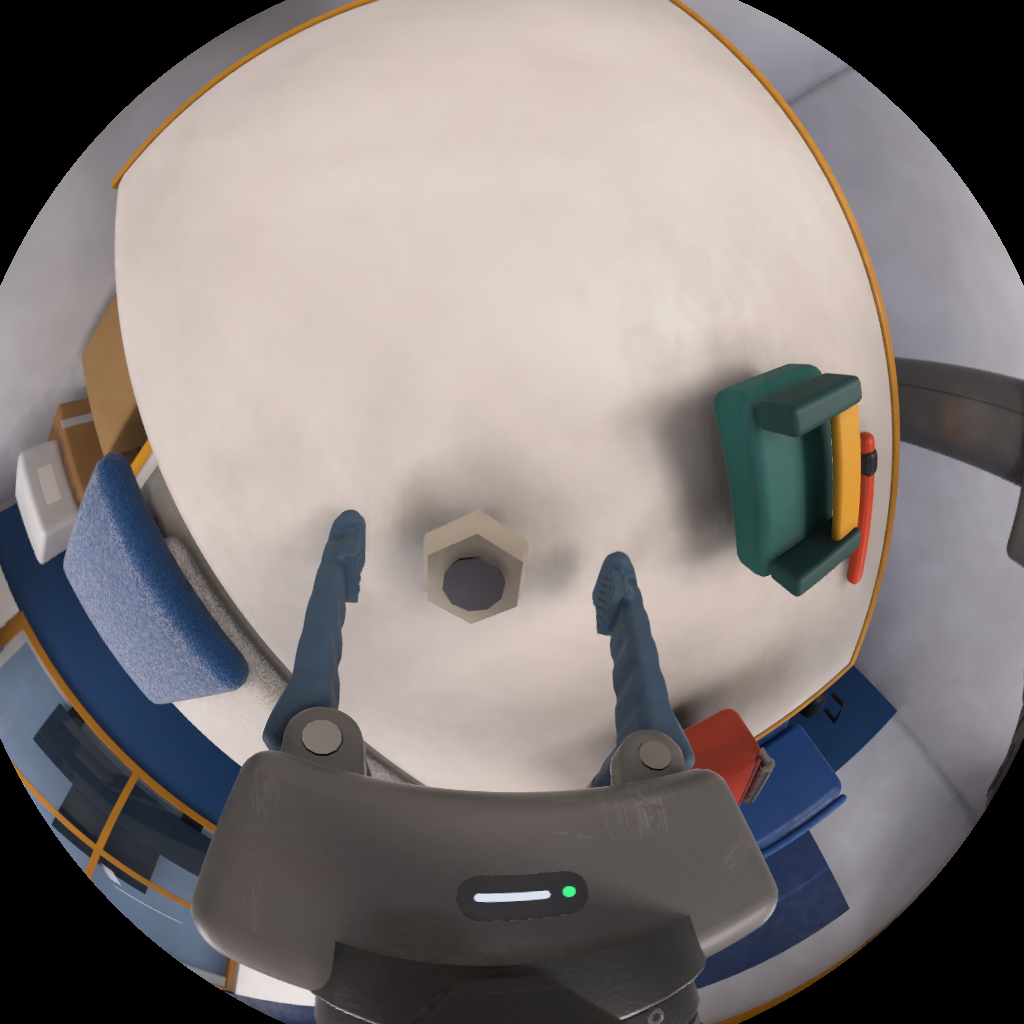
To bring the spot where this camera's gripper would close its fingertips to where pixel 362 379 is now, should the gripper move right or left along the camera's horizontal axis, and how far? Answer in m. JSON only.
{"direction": "left", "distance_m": 0.067}

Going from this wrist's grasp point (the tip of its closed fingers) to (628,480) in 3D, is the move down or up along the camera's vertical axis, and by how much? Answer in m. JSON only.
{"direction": "up", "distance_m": 0.043}

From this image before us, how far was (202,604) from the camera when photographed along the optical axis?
1.379 ft

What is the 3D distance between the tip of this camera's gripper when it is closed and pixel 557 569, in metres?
0.056

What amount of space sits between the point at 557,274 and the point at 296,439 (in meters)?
0.175

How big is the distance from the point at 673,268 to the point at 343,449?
22.2 cm

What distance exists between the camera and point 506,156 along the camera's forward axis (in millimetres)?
118

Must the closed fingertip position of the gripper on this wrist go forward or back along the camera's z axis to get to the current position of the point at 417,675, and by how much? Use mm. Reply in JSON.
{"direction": "forward", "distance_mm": 59}

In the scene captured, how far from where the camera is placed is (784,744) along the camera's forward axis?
885 millimetres

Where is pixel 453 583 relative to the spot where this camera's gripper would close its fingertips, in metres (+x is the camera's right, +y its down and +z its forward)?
(-0.011, 0.007, -0.032)

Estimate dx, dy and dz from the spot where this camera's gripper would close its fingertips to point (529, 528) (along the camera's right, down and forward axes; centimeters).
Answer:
(2.5, -1.5, 2.3)

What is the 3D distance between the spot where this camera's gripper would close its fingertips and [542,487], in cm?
5.2

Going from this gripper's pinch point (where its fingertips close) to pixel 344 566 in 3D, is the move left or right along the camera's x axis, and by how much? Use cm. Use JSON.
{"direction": "left", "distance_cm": 5.4}

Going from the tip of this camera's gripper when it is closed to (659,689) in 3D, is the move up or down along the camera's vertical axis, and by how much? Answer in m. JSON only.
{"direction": "down", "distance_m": 0.031}

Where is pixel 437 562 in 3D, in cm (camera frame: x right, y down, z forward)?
(-3.2, 2.2, 14.2)

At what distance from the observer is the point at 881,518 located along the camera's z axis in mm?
230

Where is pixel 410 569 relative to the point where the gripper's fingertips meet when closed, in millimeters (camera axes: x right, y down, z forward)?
(-49, 11, 27)

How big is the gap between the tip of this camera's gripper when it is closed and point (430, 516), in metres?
0.042

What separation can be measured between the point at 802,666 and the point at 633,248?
0.502 meters

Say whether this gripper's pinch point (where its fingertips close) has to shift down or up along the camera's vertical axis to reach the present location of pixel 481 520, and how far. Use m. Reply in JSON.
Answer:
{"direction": "up", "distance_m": 0.021}
